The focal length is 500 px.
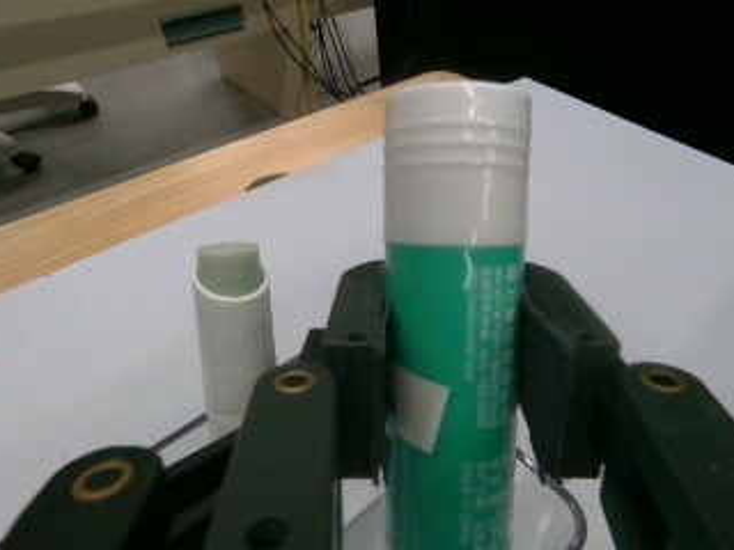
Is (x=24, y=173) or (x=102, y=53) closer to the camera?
(x=102, y=53)

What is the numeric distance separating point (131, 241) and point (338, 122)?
0.699 ft

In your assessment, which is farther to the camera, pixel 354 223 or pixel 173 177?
pixel 173 177

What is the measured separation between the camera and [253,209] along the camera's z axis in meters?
0.312

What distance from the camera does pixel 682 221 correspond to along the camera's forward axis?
296mm

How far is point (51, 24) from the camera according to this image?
112.8 centimetres

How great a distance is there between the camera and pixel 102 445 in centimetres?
20.2

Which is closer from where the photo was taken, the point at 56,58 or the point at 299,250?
the point at 299,250

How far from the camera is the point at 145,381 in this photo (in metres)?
0.223

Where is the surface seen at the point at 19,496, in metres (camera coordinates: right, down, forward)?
(-0.127, 0.081, 0.189)

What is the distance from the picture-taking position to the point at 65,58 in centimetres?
118.3

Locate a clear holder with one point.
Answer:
(551, 505)

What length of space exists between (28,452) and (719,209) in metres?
0.388

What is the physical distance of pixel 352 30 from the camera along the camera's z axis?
6.658ft

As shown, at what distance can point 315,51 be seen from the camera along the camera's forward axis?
160.2 cm

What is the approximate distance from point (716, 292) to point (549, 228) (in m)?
0.094

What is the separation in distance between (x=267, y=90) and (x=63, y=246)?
1575mm

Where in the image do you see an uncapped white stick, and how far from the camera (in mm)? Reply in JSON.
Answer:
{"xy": [232, 326], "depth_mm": 82}

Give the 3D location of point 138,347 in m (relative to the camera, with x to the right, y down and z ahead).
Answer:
(-0.106, 0.034, 0.237)
